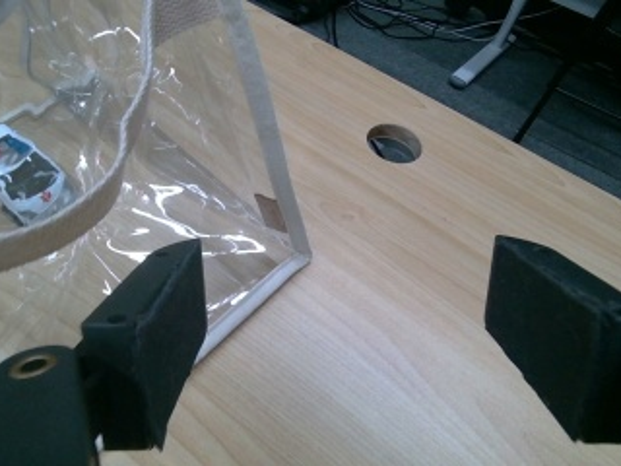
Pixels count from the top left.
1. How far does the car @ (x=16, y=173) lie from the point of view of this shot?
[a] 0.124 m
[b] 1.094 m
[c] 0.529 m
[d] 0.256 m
[d] 0.256 m
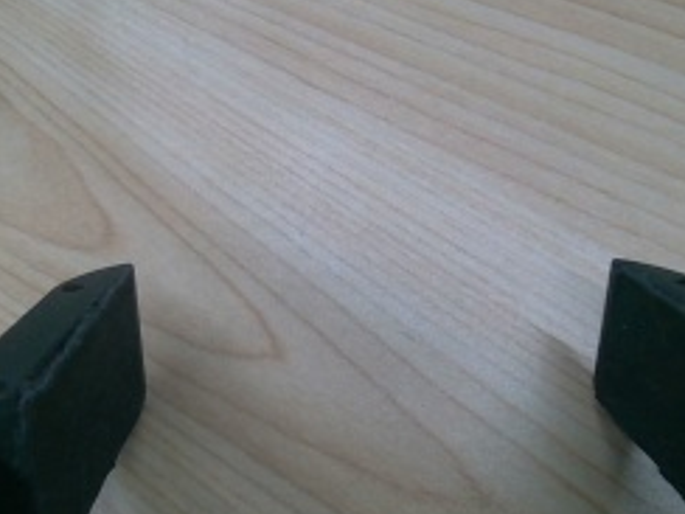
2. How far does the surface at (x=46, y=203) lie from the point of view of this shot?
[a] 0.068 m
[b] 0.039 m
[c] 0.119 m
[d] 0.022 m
[c] 0.119 m
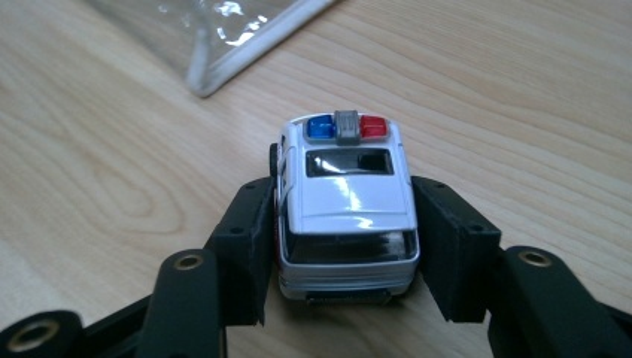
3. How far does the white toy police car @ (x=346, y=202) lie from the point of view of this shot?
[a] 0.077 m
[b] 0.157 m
[a] 0.077 m
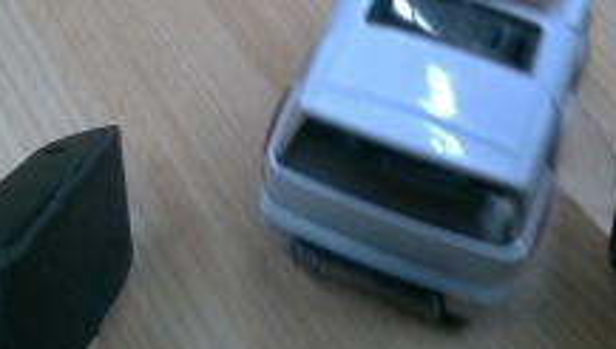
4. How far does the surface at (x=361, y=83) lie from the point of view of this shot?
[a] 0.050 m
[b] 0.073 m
[b] 0.073 m
